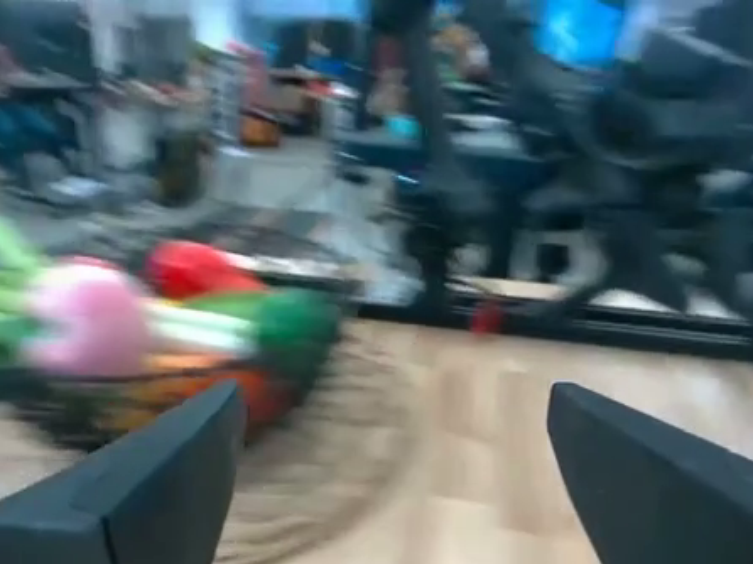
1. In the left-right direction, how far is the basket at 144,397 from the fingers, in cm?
left by 13.7 centimetres
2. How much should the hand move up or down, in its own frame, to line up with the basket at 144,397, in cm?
down by 11.0 centimetres
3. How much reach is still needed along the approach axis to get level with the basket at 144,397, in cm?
19.9 centimetres
